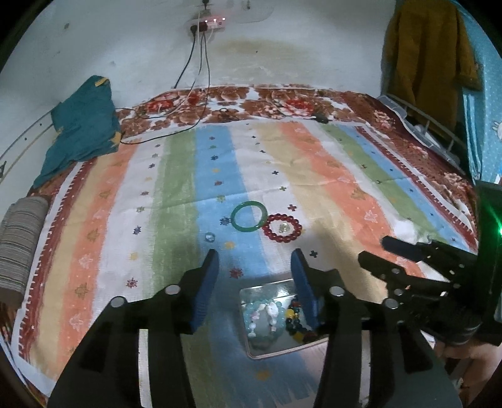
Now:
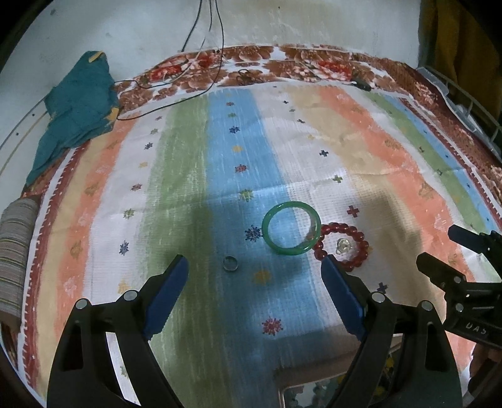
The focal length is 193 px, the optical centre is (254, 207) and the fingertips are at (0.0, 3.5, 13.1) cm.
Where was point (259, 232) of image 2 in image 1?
[228, 220]
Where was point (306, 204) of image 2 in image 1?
[260, 203]
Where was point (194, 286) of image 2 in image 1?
[185, 250]
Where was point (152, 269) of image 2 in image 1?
[158, 241]
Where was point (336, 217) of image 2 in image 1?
[279, 211]
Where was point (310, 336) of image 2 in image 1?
[262, 280]
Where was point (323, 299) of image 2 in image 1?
[270, 258]
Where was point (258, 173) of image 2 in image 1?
[229, 185]
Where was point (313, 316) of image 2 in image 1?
[263, 267]
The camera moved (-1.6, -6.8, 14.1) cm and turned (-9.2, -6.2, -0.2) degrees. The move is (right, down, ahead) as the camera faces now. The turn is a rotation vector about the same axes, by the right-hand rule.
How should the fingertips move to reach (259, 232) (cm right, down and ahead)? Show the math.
In image 1: (228, 220)
Lens distortion: small
With the camera's turn undone = (228, 220) rotated by (9.2, 6.2, 0.2) degrees = (249, 189)
Shift in y = 189 - 232 = -43 px
Pixels from centre = 189 - 207 = -18 px
Depth = (focal length · move down - pixels from centre · move ahead) / shift = (193 · (-6.8) - (-18) · 14.1) / (-43) = (-1312.4 - (-253.8)) / (-43) = -1058.6 / (-43) = 24.6 cm
Right of the camera = (x - centre x) · depth / focal length = (259 - 254) · 24.6 / 193 = 0.6 cm
Down from the camera = (y - centre y) · depth / focal length = (232 - 207) · 24.6 / 193 = 3.2 cm
Offset = (right, down, depth) - fingertips = (0.6, 3.2, 24.6) - (0.0, 3.5, 13.1) = (0.6, -0.3, 11.5) cm
Between the fingers? no
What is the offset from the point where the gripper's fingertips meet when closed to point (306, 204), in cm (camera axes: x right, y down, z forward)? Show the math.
In image 1: (260, 203)
Lens distortion: small
With the camera's turn undone = (260, 203) rotated by (9.2, 6.2, 0.2) degrees = (281, 171)
Shift in y = 171 - 204 = -33 px
Pixels from centre = 171 - 207 = -36 px
Depth = (focal length · move down - pixels from centre · move ahead) / shift = (193 · (-6.8) - (-36) · 14.1) / (-33) = (-1312.4 - (-507.6)) / (-33) = -804.8 / (-33) = 24.4 cm
Right of the camera ≈ 6.7 cm
Down from the camera ≈ -0.3 cm
Offset = (right, down, depth) - fingertips = (6.7, -0.3, 24.4) - (0.0, 3.5, 13.1) = (6.7, -3.8, 11.3) cm
Between the fingers? no
